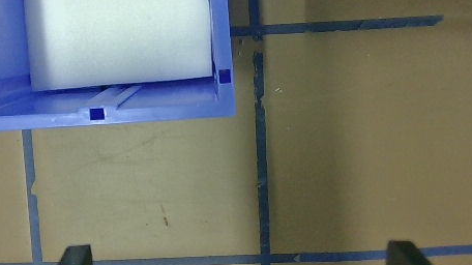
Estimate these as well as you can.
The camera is four hundred seventy-eight millimetres above the tabletop.
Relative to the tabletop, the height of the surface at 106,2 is thirty-four millimetres.
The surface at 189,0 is thirty-four millimetres above the tabletop.
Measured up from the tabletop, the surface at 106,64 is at thirty-five millimetres.
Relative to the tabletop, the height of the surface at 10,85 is seventy-eight millimetres.
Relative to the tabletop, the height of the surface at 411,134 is zero millimetres.
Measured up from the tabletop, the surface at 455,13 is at zero millimetres.
